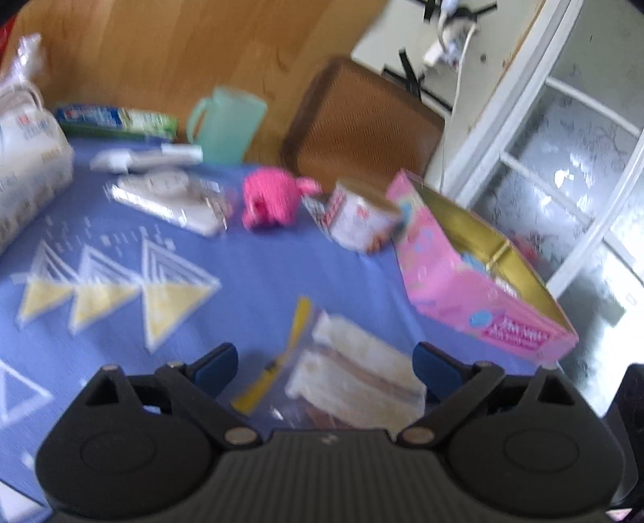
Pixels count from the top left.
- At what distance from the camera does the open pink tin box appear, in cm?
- 25.4 centimeters
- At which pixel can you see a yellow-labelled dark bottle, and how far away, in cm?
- I can't answer that: there isn't a yellow-labelled dark bottle in the photo.
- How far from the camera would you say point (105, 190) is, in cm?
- 19.9 centimeters
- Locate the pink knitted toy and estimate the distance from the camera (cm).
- (273, 197), 24.8 centimeters
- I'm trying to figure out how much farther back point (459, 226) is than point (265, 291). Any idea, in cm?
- 33.8 centimeters
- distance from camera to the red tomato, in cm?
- I'd need a view that shows the red tomato, and this one doesn't.
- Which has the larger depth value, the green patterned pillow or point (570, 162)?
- There isn't a green patterned pillow in this view.
